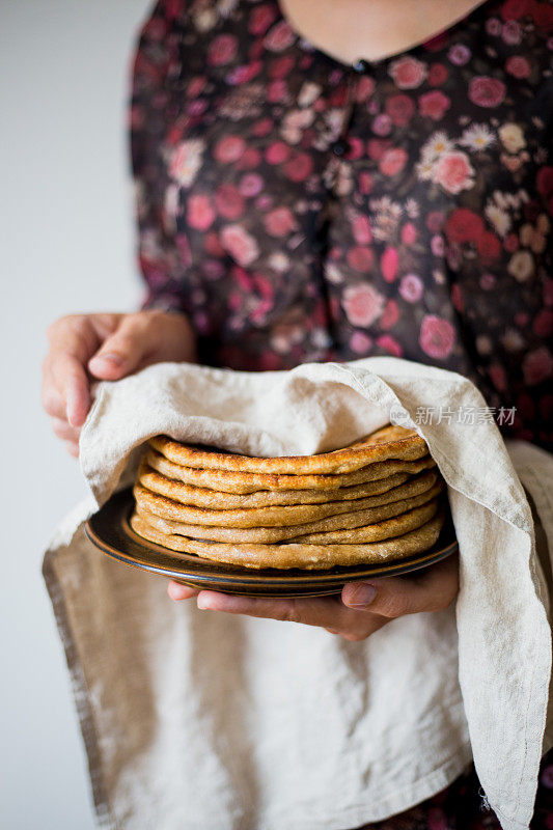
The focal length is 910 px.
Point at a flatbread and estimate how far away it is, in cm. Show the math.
Pixel: (299, 550)
Edge pixels: (131, 525), (430, 547)
Size in pixels = sqrt((430 - 131)**2 + (547 - 525)**2) = 300 px
True size ~ 20.0 cm
Depth = focal length * true size / size in pixels = 910 * 20.0 / 300 = 60.7 cm
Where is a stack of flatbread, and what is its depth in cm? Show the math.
Pixel: (293, 503)
Edge pixels: (137, 503), (442, 500)
Size in pixels = sqrt((442 - 137)**2 + (503 - 500)**2) = 305 px
True size ~ 20.7 cm
Depth = focal length * true size / size in pixels = 910 * 20.7 / 305 = 61.8 cm
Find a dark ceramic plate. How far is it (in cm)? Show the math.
Pixel: (228, 575)
Edge pixels: (88, 537), (455, 550)
Size in pixels = sqrt((455 - 88)**2 + (550 - 537)**2) = 367 px
True size ~ 24.3 cm
Depth = focal length * true size / size in pixels = 910 * 24.3 / 367 = 60.3 cm
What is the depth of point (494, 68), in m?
0.78
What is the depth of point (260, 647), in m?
0.81
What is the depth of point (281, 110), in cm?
86.5
